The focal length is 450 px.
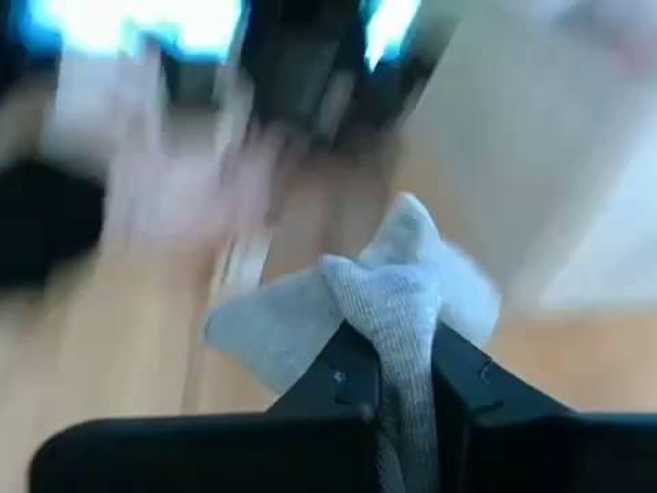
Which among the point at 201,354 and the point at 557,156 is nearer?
the point at 557,156

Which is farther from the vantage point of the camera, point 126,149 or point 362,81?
point 126,149

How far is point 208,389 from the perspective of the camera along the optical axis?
29.6 cm

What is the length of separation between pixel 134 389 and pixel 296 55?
0.757 feet

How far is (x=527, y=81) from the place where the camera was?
0.279m

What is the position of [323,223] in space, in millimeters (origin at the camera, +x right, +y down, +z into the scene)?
(-4, -21, 414)

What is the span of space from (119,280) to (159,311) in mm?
45

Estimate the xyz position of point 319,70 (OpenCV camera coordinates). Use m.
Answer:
(-0.005, -0.102, 0.258)

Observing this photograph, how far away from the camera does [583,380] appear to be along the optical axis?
1.039 feet

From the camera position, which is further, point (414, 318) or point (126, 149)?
point (126, 149)

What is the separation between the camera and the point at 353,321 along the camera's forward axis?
0.292 feet

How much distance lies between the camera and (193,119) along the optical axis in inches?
10.13

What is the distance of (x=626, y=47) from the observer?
197 mm

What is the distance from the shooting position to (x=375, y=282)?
94mm

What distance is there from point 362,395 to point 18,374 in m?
0.314

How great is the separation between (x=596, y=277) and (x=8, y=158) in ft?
1.692

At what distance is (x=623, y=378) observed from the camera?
31.9 centimetres

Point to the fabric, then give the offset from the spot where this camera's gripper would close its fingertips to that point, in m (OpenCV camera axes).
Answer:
[394, 329], offset (-0.006, -0.003, -0.025)
